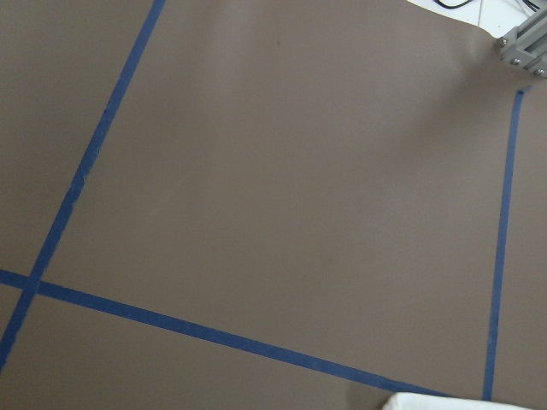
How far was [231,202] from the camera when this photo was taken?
1.149ft

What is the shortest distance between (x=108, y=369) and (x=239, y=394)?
102 mm

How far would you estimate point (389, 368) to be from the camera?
1.130 feet

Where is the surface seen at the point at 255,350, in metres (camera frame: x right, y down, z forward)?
(-0.015, 0.117, 0.325)

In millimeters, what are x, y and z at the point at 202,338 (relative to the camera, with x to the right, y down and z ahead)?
(-57, 105, 318)

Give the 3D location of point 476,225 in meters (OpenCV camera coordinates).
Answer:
(0.204, 0.019, 0.400)

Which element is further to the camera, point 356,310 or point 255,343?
point 356,310

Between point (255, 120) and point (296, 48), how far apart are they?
94mm

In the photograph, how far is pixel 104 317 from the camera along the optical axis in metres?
0.307

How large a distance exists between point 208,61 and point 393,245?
0.811ft

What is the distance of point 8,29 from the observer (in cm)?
34.3

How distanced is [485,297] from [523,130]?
20.1cm

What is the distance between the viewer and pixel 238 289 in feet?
1.094

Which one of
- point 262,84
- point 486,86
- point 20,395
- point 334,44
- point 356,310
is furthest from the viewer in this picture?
point 486,86

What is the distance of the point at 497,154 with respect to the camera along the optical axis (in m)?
0.429

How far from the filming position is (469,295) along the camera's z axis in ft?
1.243

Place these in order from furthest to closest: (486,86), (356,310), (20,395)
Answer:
(486,86)
(356,310)
(20,395)

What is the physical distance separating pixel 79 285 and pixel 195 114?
17.5 cm

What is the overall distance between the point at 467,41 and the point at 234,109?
29.2 centimetres

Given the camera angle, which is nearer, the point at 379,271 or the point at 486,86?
the point at 379,271

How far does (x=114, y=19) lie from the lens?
368 millimetres

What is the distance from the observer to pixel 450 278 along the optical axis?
1.243ft
